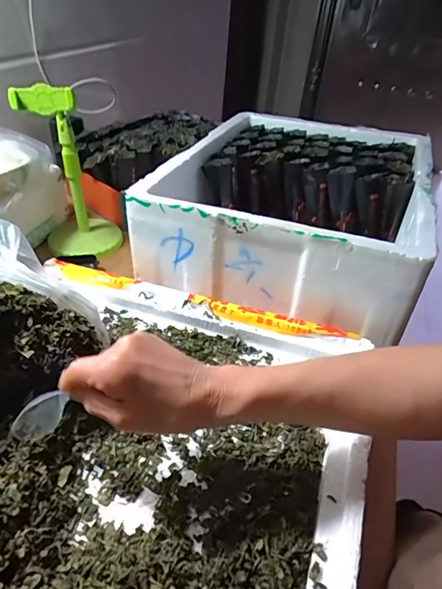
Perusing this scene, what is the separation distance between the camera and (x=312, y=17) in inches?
80.81

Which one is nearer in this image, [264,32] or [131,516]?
[131,516]

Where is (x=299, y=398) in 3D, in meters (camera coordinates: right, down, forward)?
(0.058, 0.077, 0.304)

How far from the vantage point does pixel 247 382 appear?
0.31m

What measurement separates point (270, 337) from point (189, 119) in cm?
58.0

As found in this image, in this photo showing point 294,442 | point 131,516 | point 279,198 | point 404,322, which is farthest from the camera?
point 279,198

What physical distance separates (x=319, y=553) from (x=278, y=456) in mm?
91

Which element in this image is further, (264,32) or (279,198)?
(264,32)

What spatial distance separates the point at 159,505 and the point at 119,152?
0.58 meters

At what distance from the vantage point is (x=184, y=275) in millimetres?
541

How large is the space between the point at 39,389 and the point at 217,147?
20.83 inches

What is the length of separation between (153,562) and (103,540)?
0.178 feet

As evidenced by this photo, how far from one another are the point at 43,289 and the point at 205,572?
0.28 m

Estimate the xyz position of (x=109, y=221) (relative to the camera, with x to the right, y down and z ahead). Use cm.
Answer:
(-21.0, -13.8, 76.4)

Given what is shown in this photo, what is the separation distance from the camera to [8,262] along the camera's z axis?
1.289 feet

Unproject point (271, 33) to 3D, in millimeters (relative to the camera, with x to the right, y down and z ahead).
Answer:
(237, -1226, 1921)

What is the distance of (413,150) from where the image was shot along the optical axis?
77.6 centimetres

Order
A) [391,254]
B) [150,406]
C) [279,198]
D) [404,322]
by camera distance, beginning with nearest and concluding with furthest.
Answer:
1. [150,406]
2. [391,254]
3. [404,322]
4. [279,198]

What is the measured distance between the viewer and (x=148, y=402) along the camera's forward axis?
0.913 feet

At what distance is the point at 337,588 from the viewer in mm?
284

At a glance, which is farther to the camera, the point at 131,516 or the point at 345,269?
the point at 345,269

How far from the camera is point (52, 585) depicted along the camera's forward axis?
294mm

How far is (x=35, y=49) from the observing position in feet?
2.50
